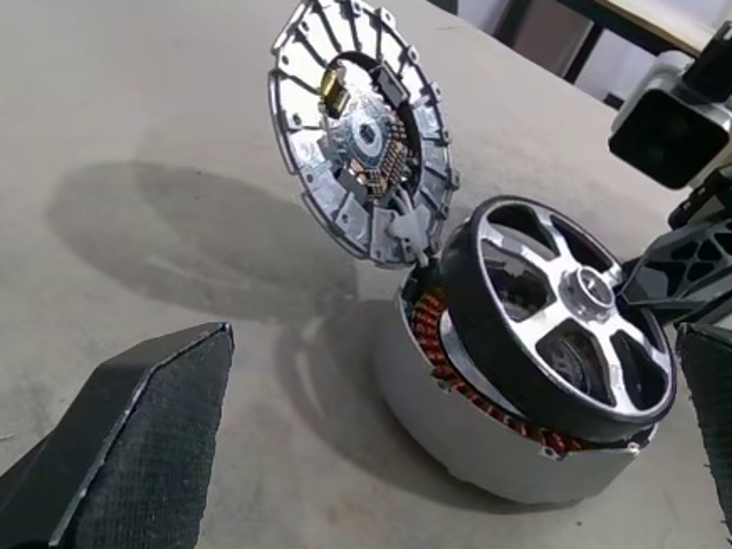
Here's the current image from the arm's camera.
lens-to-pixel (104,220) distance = 22 cm
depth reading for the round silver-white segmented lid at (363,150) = 19 cm
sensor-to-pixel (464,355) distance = 18 cm
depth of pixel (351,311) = 23 cm
